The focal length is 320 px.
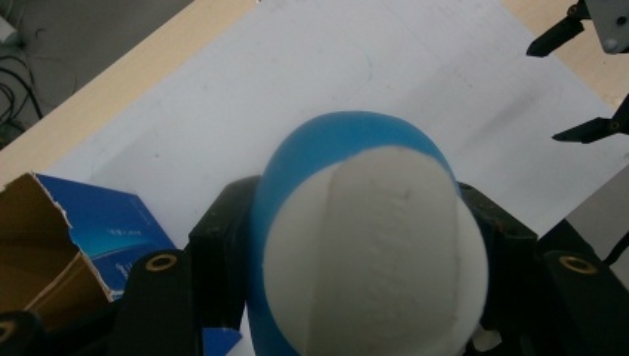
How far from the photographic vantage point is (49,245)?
0.388 m

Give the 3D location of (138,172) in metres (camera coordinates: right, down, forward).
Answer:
(-0.251, -0.008, 0.457)

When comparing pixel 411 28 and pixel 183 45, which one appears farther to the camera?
pixel 183 45

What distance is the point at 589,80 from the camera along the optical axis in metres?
0.426

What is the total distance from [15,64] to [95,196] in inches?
54.45

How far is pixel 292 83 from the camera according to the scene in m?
0.458

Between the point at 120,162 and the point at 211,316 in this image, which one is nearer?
the point at 211,316

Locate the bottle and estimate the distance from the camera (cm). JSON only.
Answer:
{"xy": [349, 223], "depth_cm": 5.8}

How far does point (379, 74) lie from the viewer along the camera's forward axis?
0.451 meters

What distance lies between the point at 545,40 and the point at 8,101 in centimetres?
170.0

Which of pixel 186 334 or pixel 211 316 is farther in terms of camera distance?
pixel 211 316

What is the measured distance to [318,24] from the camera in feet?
1.541

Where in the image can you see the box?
(67, 238)

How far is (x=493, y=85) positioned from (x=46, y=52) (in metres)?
1.580

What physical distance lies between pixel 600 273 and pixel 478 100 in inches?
16.76

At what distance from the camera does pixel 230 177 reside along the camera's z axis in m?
0.445

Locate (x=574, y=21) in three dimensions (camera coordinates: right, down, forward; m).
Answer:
(0.228, -0.138, 0.280)

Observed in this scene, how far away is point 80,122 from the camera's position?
0.494 m

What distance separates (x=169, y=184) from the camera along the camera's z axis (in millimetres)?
450
